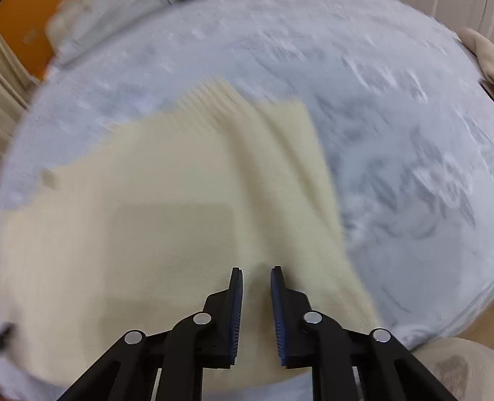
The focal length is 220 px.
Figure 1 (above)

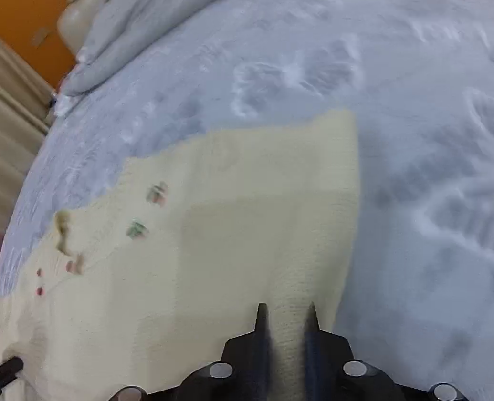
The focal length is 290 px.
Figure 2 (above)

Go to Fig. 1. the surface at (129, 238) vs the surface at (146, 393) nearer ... the surface at (146, 393)
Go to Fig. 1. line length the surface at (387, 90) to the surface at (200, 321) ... 285mm
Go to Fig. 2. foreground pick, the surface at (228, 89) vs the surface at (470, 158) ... the surface at (470, 158)
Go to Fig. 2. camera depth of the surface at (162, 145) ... 301mm
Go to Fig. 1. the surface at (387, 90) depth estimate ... 205mm
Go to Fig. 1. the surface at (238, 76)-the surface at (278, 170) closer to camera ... the surface at (278, 170)
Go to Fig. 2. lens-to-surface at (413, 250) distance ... 122mm
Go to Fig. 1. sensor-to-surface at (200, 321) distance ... 71mm
